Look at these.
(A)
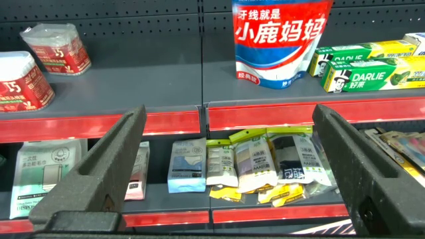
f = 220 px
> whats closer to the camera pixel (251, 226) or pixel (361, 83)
pixel (361, 83)
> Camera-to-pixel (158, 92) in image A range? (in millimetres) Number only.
404
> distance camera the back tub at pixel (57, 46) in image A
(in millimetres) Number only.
409
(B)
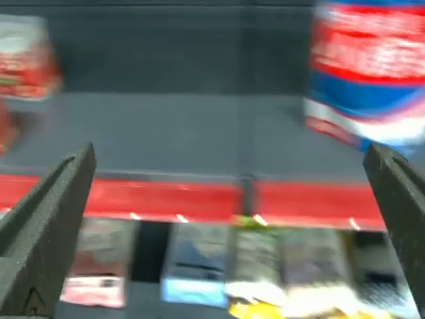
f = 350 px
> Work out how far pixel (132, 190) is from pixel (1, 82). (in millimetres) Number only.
231
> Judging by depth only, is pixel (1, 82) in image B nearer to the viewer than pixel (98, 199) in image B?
Nope
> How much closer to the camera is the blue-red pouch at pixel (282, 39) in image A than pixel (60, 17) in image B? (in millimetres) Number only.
208
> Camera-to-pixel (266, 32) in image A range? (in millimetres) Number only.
331
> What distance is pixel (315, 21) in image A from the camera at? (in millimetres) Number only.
333
